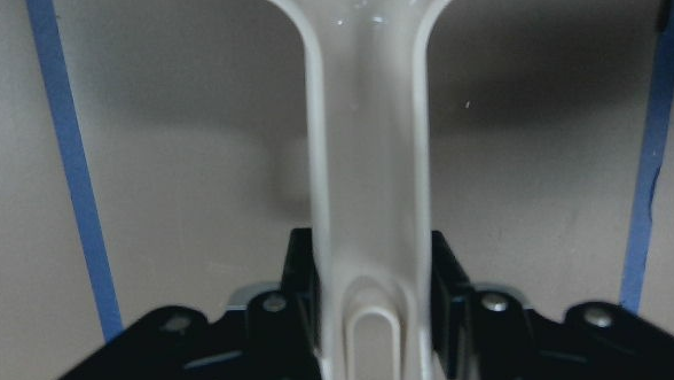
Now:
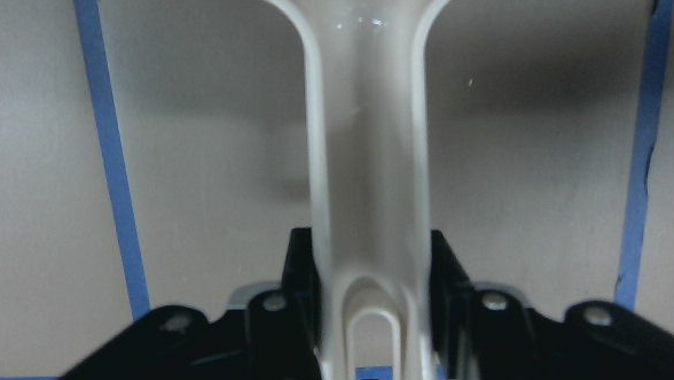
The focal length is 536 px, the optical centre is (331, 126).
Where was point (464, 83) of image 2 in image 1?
[462, 103]
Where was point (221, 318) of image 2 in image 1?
on the gripper
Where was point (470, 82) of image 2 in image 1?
[468, 102]
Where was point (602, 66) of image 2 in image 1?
[608, 86]
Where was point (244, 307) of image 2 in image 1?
on the gripper
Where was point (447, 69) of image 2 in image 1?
[444, 89]
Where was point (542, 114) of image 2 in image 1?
[544, 136]
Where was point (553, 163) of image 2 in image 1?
[554, 188]
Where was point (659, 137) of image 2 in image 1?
[666, 160]
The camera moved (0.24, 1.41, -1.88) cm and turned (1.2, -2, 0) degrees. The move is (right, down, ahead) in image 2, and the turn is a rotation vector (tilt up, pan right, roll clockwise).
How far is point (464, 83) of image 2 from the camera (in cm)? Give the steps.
Same point in image 1: (462, 103)
Lens distortion: small
Without the rotation = (462, 103) rotated by (-1.2, 2, 0) degrees = (482, 114)
Disparity in y = 114 - 83 = 31 px
Pixels from centre = 114 - 126 = -12 px
Depth = (focal length * move down - pixels from centre * move ahead) / disparity = (536 * 1.41 - (-12) * (-1.88)) / 31 = (755.76 - 22.56) / 31 = 733.2 / 31 = 23.7 cm
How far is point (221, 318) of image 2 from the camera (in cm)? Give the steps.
Same point in image 1: it moves with the camera, so can't triangulate
Depth by eye ~ 11.0 cm
